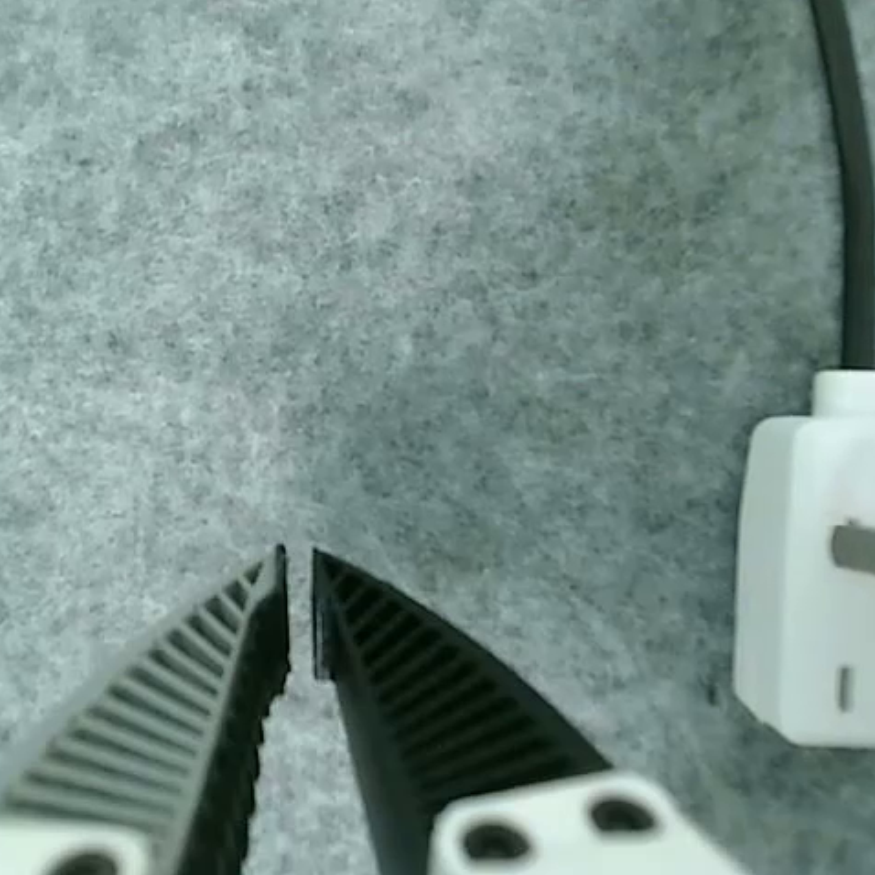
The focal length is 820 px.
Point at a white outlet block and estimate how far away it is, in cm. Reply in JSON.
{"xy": [857, 604], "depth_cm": 11.9}
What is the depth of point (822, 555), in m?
0.118
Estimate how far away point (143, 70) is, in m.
0.142
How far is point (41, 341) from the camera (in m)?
0.144
